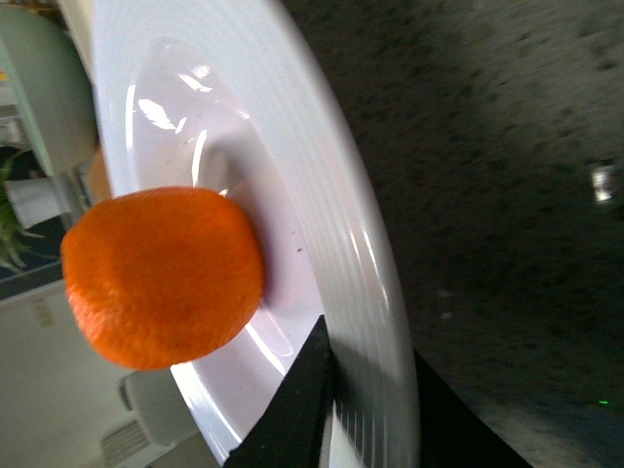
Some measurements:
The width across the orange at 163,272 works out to 67 millimetres.
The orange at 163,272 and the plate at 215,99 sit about 64 millimetres from each other.
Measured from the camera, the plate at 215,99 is 139 millimetres away.
